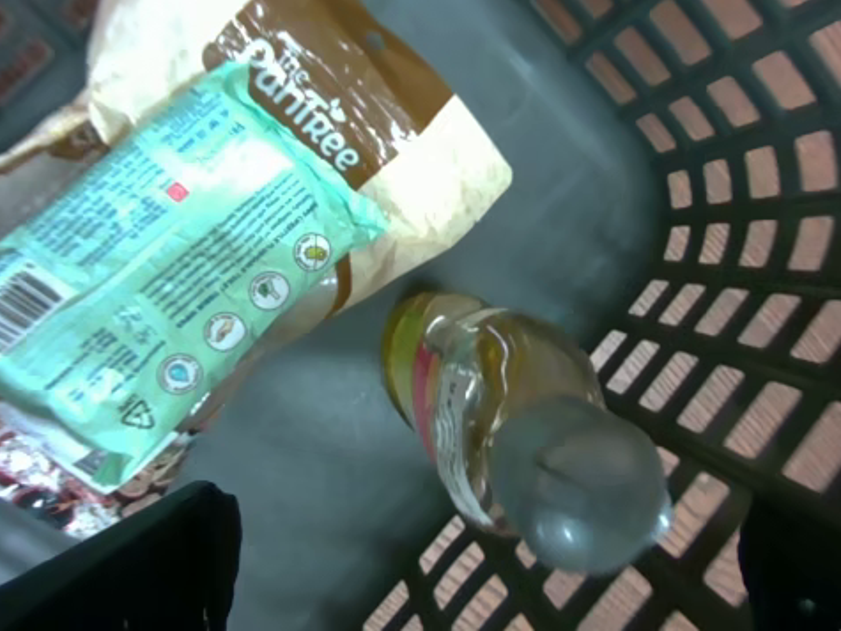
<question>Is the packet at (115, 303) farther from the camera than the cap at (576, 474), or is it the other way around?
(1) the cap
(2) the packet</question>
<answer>(2)</answer>
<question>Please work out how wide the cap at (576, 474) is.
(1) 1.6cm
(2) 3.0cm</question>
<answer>(2)</answer>
